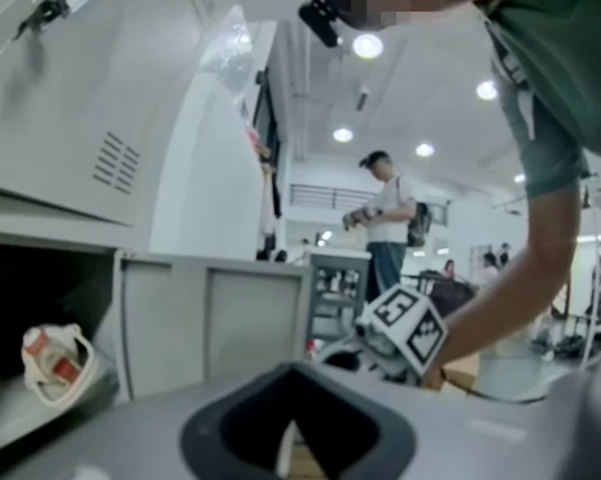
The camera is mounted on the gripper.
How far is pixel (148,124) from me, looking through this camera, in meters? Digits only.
0.221
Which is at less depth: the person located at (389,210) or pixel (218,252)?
pixel (218,252)
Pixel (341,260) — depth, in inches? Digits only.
49.0
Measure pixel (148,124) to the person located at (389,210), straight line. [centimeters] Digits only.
147.5
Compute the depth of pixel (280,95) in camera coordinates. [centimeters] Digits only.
391.1
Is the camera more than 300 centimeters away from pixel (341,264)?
no
